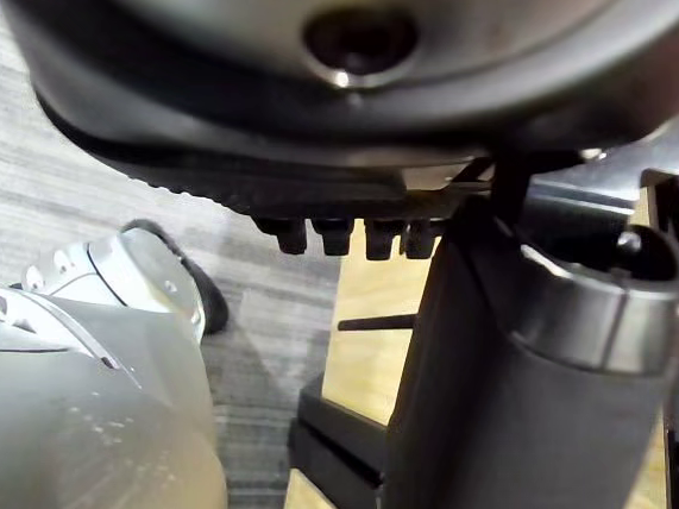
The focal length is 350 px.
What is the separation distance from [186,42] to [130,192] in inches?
22.93

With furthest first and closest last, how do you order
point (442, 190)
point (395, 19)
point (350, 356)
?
point (350, 356) > point (442, 190) > point (395, 19)

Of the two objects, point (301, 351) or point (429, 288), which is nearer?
point (429, 288)

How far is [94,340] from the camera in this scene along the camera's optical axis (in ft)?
0.571

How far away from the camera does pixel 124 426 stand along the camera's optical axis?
137 mm

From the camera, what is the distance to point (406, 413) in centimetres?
6.2

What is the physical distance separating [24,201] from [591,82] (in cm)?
64.9

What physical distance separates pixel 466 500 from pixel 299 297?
577mm

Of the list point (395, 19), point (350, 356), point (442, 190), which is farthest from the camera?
point (350, 356)

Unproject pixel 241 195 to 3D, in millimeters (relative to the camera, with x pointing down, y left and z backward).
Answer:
(-12, 19, -74)

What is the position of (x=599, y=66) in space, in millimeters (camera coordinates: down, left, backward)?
(-23, -32, -43)

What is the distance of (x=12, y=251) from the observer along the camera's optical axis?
0.494 metres

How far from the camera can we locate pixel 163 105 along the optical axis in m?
0.052

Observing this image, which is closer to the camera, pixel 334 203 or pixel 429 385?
pixel 429 385

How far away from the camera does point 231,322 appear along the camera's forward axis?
1.889 ft

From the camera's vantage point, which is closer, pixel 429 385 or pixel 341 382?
pixel 429 385

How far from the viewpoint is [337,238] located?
0.387ft

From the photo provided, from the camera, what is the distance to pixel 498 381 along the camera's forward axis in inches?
1.83

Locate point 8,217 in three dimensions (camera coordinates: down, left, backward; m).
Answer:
(-0.048, 0.437, -0.498)

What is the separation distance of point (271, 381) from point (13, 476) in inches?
20.23

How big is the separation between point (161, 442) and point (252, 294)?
0.452m

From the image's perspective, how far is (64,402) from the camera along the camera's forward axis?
0.416 feet

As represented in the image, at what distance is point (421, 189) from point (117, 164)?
2.13 inches
